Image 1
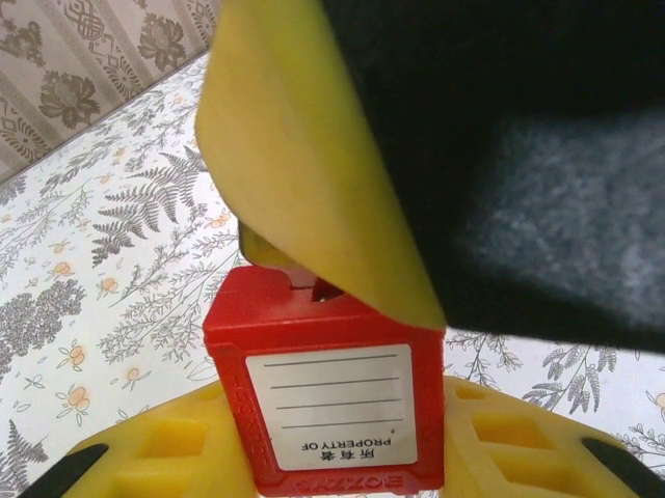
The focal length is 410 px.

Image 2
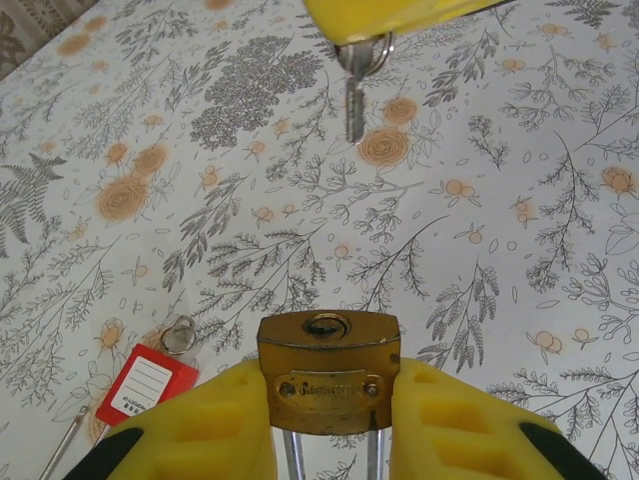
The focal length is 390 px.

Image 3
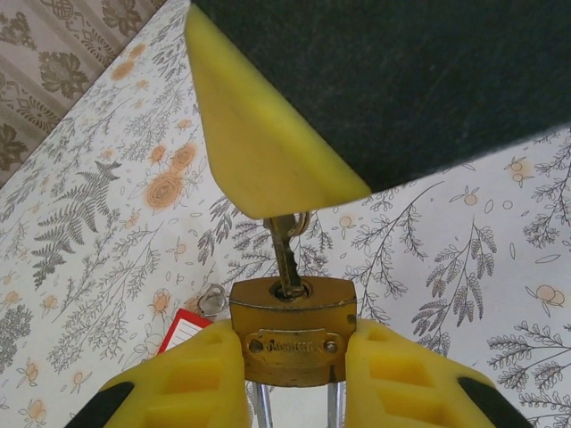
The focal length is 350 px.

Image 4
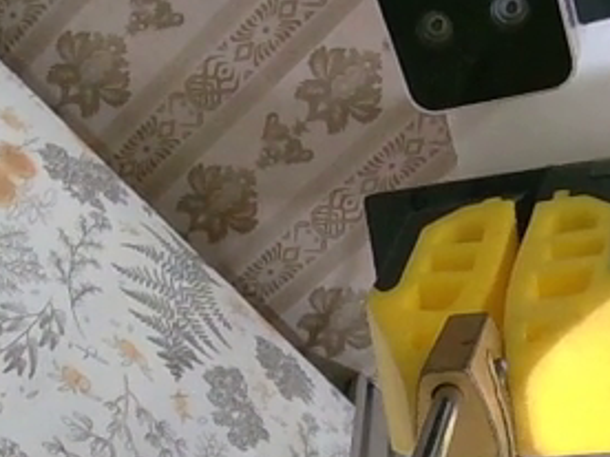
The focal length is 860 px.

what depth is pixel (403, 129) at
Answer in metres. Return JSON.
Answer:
{"answer_m": 0.663}
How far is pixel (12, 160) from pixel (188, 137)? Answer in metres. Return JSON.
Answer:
{"answer_m": 0.170}
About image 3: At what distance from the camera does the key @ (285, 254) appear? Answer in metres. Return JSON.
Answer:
{"answer_m": 0.084}
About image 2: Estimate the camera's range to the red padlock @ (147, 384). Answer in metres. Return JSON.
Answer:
{"answer_m": 0.222}
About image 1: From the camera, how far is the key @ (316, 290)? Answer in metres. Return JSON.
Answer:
{"answer_m": 0.070}
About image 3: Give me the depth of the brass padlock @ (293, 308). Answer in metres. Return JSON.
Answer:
{"answer_m": 0.081}
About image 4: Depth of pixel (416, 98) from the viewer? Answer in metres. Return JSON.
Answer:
{"answer_m": 0.211}
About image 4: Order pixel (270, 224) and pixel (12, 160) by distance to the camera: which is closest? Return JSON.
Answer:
{"answer": "pixel (12, 160)"}
